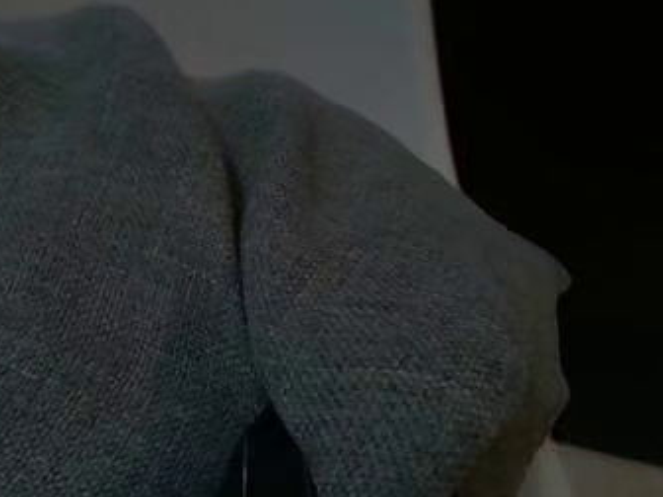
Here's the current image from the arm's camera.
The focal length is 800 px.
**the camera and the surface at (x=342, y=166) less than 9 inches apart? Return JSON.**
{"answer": true}

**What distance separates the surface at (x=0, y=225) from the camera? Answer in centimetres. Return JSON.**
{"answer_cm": 11}

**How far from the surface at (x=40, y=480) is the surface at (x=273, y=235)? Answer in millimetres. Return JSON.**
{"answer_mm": 41}

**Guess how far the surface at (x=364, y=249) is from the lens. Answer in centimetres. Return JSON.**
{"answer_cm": 10}

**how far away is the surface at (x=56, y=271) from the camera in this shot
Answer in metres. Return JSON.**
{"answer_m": 0.10}

